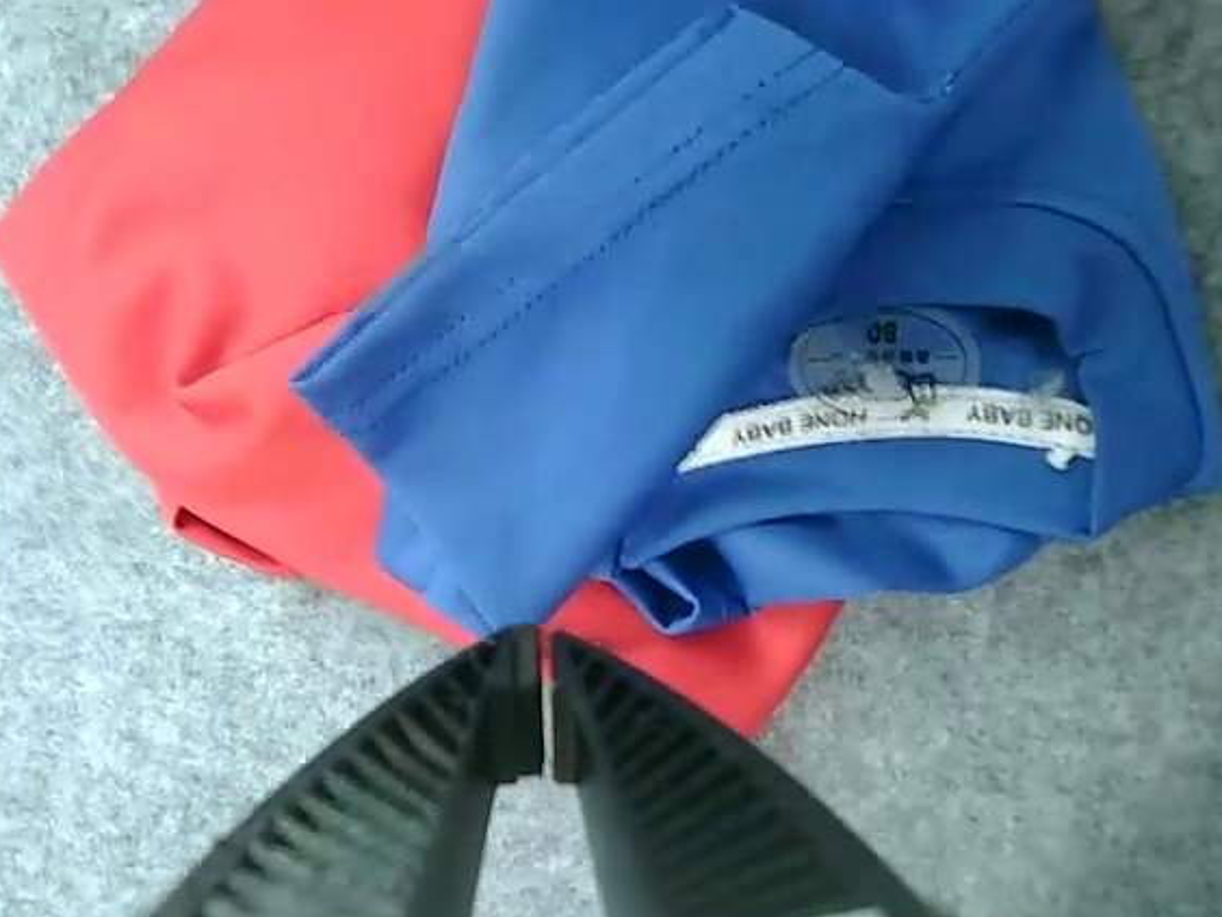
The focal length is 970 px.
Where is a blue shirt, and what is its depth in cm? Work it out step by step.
Position in the image: (774, 293)
Opposite edges: (369, 299), (1194, 299)
Apparent span = 1194 - 369 = 825 px
Physical span ≈ 15.5 cm
Distance from the camera = focal length * physical span / apparent span = 970 * 15.5 / 825 = 18.2 cm
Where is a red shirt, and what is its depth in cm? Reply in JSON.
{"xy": [232, 207], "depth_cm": 20.2}
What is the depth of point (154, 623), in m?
0.26
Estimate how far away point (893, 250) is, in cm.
18.9
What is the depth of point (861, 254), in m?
0.19
